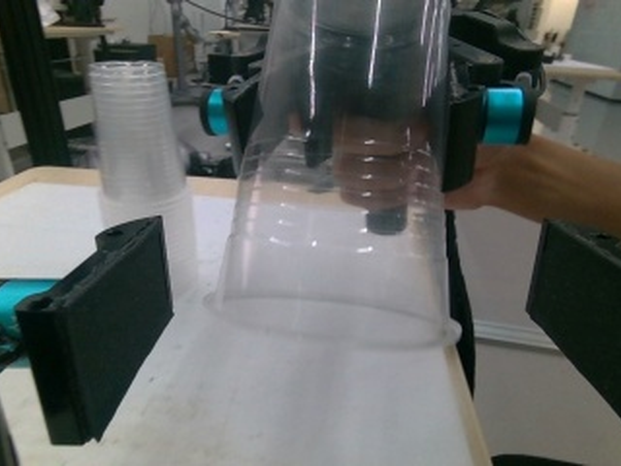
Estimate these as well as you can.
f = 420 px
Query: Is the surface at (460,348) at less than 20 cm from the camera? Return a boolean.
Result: false
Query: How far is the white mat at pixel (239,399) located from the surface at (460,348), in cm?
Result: about 17.8 cm
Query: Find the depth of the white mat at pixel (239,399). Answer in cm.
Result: about 26.9 cm
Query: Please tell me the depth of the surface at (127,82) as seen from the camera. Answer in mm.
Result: about 277 mm
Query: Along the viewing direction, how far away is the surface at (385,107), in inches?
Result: about 3.9 in
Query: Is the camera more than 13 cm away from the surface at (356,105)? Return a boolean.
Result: false
